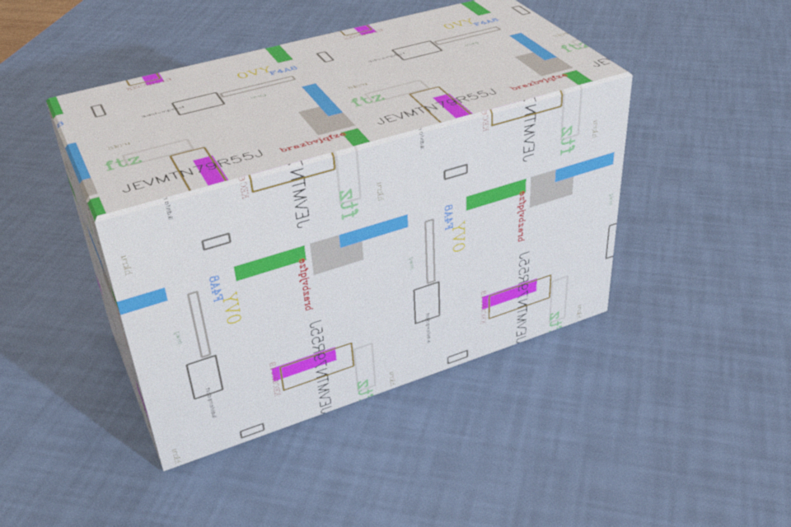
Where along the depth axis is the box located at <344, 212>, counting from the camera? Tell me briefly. Approximately 0.229m.
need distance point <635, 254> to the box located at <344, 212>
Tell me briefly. The distance is about 0.123m.
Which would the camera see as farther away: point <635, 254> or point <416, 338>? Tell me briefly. Point <635, 254> is further.
